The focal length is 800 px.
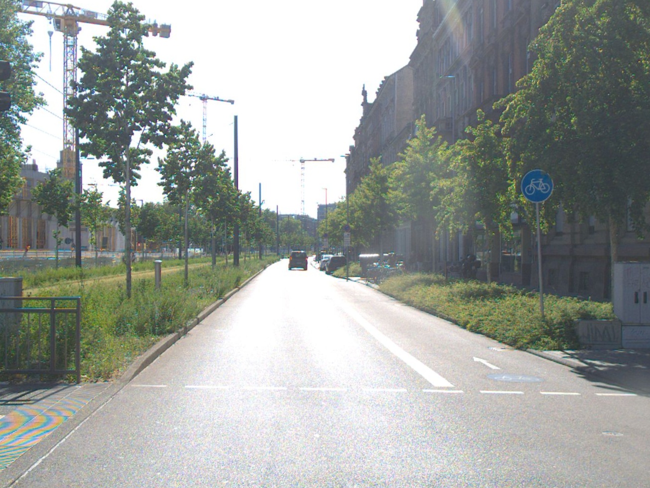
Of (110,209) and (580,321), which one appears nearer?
(580,321)

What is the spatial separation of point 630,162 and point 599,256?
1345 centimetres

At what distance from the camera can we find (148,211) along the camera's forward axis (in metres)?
75.8

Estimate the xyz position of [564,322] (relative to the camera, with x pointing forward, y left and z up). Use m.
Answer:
(14.88, -4.39, -1.38)

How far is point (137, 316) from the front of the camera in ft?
45.3

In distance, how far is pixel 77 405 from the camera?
8022 mm

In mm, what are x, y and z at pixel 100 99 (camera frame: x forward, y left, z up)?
(15368, 4318, 2639)

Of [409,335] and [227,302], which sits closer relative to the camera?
[409,335]

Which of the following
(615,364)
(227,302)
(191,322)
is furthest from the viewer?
(227,302)

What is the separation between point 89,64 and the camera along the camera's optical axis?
1570cm

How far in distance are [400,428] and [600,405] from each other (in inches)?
111

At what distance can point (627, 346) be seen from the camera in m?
14.4

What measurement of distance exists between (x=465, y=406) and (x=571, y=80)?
9.24m

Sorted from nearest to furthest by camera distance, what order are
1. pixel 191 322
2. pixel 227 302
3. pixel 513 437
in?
pixel 513 437
pixel 191 322
pixel 227 302

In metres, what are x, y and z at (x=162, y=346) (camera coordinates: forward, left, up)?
(12.21, 2.49, -1.49)

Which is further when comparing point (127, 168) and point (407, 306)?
point (407, 306)

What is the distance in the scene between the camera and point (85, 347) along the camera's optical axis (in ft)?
34.9

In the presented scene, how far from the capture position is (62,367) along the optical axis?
32.1ft

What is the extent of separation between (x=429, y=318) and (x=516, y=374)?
10305mm

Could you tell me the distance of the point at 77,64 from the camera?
53.2 ft

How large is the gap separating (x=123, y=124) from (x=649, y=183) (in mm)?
10265

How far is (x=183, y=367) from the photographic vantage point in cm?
1093

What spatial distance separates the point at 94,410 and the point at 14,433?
111 cm
